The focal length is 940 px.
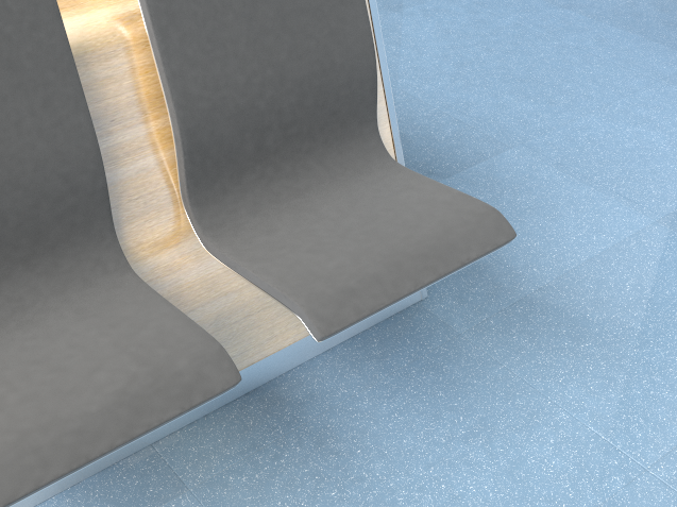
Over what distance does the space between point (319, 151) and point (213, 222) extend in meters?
0.30

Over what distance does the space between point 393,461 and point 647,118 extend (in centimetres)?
168

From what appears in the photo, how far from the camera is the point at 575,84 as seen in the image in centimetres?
324

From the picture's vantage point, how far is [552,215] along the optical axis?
2601 mm

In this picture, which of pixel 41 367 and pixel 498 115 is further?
pixel 498 115

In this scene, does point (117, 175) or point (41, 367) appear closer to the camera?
point (41, 367)

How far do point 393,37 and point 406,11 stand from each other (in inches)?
10.5

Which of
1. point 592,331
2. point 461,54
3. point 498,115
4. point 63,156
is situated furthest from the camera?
point 461,54

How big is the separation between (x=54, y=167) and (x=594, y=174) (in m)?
1.71

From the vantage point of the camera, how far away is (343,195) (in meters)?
1.94

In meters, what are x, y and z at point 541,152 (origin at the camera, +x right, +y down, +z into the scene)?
(0.60, -0.30, 2.87)

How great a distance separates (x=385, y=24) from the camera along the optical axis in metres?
3.61

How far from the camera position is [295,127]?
191cm

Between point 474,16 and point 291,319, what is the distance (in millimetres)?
2051

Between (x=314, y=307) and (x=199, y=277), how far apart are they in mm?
364

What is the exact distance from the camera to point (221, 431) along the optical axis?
6.31 feet

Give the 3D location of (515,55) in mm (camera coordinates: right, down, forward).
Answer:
(632, -708, 3412)

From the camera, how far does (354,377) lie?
6.78 feet

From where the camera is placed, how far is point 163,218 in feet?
5.95

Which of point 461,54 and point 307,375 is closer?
point 307,375

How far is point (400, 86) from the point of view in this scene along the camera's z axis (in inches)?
126

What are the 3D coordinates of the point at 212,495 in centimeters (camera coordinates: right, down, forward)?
(-24, 46, 179)

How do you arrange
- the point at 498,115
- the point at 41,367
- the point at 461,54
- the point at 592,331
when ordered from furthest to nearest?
the point at 461,54
the point at 498,115
the point at 592,331
the point at 41,367
